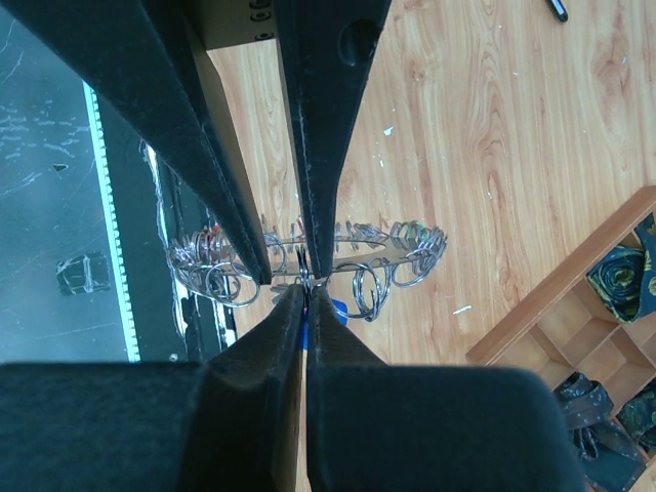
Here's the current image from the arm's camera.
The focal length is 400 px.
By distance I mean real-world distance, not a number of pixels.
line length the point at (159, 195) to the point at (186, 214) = 0.038 meters
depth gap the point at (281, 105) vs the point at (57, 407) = 0.461 meters
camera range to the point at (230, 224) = 0.110 meters
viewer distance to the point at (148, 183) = 0.475 meters
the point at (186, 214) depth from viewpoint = 0.483 meters
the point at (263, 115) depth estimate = 0.490 meters
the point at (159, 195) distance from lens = 0.477 meters
